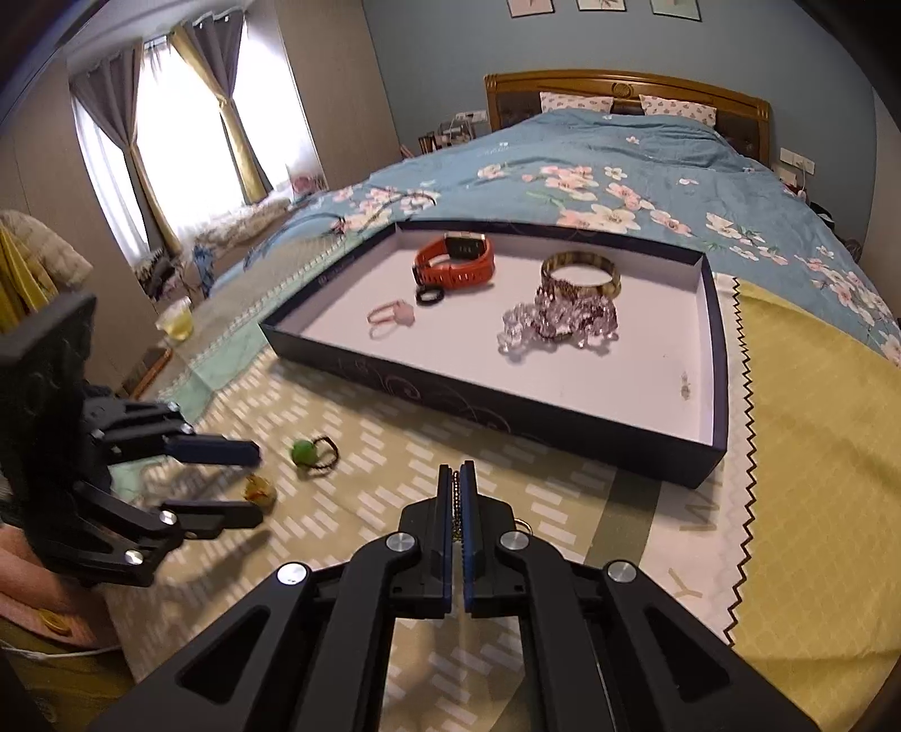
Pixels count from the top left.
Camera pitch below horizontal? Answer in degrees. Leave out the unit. 42
